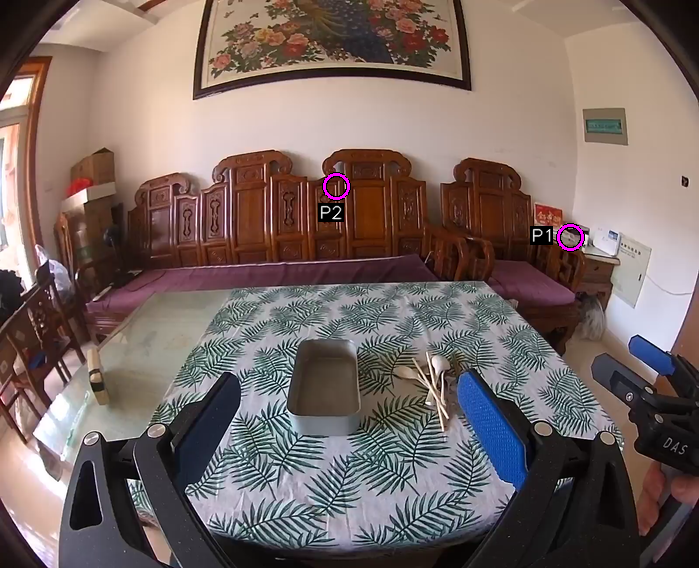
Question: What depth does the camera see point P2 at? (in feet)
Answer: approx. 4.8 feet

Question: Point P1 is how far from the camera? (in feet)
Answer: approx. 4.5 feet

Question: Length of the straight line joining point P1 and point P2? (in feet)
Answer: approx. 5.4 feet

